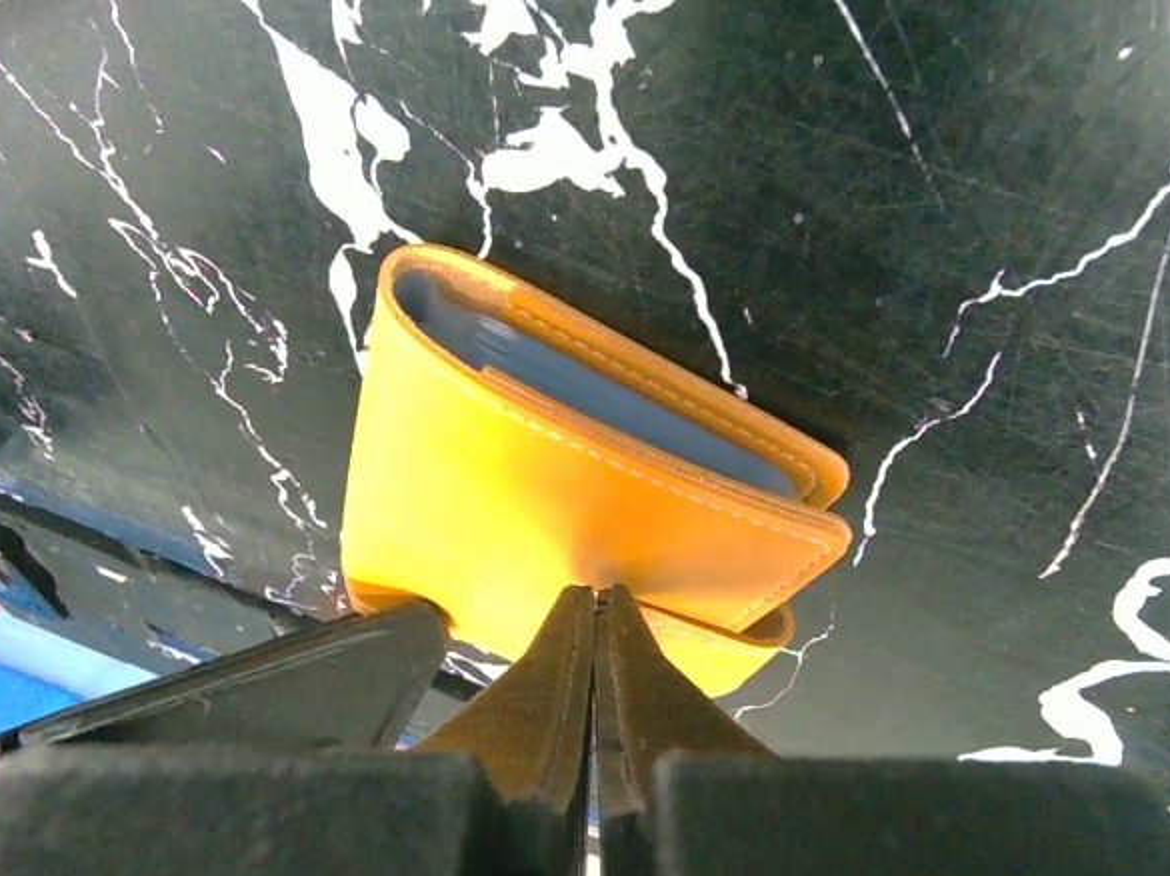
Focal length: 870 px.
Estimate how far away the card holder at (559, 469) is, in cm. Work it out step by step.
True size ≈ 7.5 cm
Edge pixels: (359, 414), (826, 567)
Size in the image = √((826 - 359)² + (567 - 414)²) = 491 px
Distance from the camera = focal length × true size / size in the image = 870 × 7.5 / 491 = 13.3 cm
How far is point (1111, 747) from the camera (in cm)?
17.1
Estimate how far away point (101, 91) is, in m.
0.124
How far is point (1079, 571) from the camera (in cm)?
13.4
